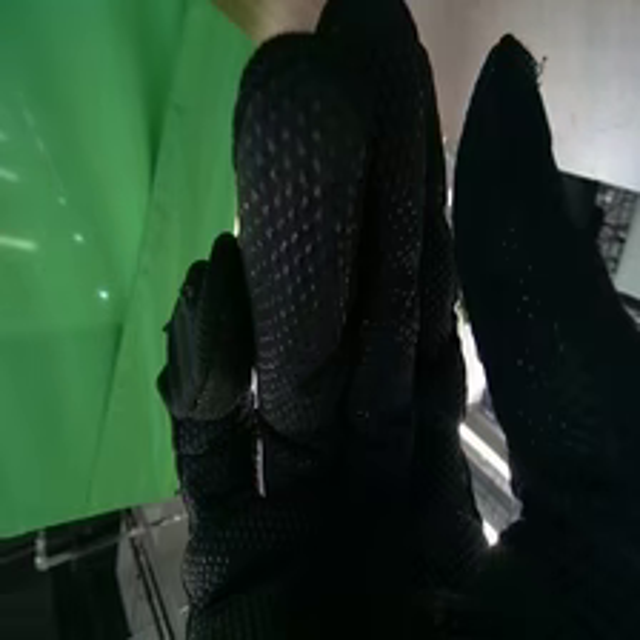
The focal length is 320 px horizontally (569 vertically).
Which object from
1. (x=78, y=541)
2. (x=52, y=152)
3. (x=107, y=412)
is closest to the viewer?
(x=52, y=152)

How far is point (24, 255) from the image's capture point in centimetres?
93.2

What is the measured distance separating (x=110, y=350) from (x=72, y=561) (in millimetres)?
1749

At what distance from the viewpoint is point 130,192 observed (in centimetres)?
103.6

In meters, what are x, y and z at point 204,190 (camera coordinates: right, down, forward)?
(-0.429, -0.260, 1.162)

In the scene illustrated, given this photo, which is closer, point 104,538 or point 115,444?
point 115,444

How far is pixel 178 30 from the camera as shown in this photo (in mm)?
1027

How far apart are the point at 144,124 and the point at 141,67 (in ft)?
0.31

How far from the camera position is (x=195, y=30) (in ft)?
3.46

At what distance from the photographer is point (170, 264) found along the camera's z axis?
3.768 feet

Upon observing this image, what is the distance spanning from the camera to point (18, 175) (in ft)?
2.92

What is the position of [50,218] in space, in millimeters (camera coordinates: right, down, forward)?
(-806, -165, 943)

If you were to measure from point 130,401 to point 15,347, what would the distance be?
1.071 ft

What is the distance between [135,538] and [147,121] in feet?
5.85

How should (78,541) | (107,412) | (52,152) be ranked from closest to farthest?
(52,152), (107,412), (78,541)

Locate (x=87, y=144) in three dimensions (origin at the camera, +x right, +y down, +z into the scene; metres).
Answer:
(-0.703, -0.291, 0.953)

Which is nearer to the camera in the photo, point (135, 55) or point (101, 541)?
point (135, 55)

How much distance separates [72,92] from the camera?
91.3 centimetres

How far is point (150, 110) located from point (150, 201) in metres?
0.16

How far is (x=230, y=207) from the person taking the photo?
4.046 feet

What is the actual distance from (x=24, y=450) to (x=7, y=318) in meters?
0.27

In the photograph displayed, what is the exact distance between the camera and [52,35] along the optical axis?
86.9 cm
